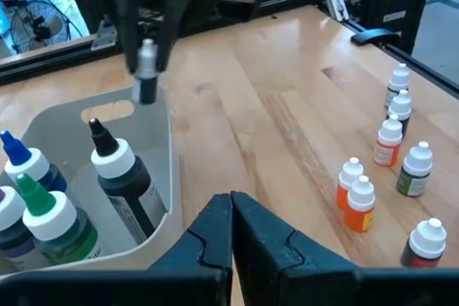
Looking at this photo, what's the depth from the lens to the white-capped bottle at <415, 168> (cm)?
approx. 23.5 cm
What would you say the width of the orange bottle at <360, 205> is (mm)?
approx. 18 mm
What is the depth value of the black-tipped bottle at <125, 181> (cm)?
approx. 19.9 cm
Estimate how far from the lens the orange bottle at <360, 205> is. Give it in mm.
approx. 222 mm
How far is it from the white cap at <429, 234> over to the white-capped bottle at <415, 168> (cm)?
approx. 6.7 cm
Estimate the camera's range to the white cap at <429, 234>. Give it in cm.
approx. 18.5 cm
